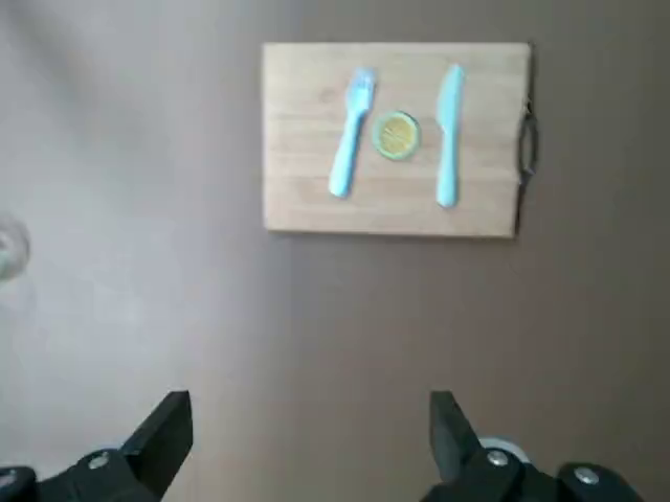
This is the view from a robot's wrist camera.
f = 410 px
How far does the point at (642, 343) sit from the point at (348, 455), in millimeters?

Roughly 454 millimeters in a straight line.

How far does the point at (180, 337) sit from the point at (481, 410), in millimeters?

Roughly 461 millimeters in a straight line.

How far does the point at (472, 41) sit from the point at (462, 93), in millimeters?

Roughly 66 millimeters in a straight line.

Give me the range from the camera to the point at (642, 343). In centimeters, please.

Close to 56.1 centimeters.

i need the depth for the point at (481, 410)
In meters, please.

Its depth is about 0.595 meters.

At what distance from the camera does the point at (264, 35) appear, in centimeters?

About 52.9 centimeters from the camera.

